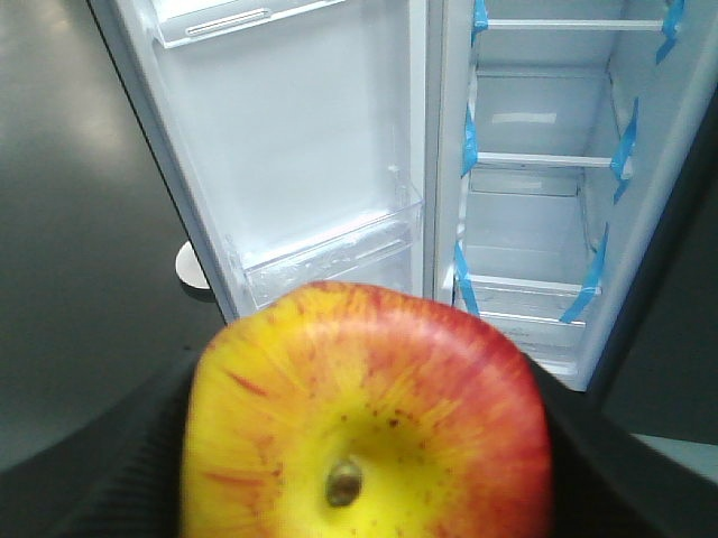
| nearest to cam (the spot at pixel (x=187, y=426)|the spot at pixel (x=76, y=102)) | the spot at pixel (x=187, y=426) |
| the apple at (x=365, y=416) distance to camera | 8.8cm |
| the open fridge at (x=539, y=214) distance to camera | 142.2cm |
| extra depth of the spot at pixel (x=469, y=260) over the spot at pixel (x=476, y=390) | 140.2cm |
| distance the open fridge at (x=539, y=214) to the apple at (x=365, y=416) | 141.8cm |
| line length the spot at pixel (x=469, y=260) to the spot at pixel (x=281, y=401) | 144.0cm |
